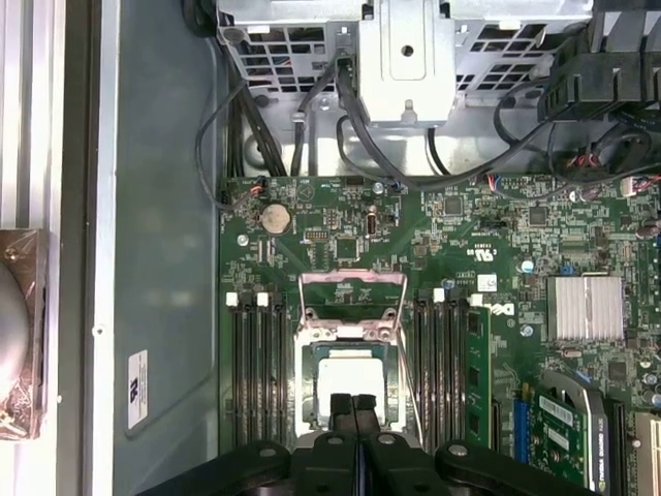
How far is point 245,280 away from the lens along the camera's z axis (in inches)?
11.21

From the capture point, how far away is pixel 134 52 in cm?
16.4

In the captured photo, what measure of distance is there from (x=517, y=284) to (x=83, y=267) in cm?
25.7

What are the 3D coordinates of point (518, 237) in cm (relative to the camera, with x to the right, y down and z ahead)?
(13.1, -1.1, 28.1)

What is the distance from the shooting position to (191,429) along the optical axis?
0.777 feet

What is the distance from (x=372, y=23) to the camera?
206 mm

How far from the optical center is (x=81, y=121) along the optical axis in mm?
138

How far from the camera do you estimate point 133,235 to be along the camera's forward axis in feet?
0.537

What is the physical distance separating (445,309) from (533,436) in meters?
0.094

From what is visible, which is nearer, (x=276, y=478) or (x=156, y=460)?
(x=276, y=478)

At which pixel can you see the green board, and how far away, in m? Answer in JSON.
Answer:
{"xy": [454, 238], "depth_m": 0.282}

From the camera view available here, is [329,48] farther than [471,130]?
No

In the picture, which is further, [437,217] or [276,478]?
[437,217]

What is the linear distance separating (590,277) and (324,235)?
0.591 ft

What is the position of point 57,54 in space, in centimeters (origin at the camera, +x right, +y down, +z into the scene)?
(-21.0, -15.4, 31.5)

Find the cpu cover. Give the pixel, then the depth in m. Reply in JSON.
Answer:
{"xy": [351, 295], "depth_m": 0.282}

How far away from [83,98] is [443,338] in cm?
24.0

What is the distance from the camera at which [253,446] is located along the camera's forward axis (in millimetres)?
108

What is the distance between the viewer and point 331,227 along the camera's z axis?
285 mm
